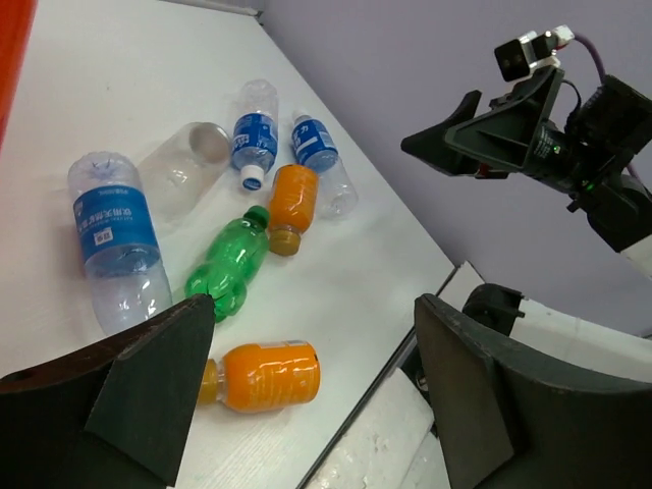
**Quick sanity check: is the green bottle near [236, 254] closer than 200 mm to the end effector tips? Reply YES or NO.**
NO

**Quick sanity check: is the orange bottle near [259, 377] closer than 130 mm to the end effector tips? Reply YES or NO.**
NO

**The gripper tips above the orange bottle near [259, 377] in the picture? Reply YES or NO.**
YES

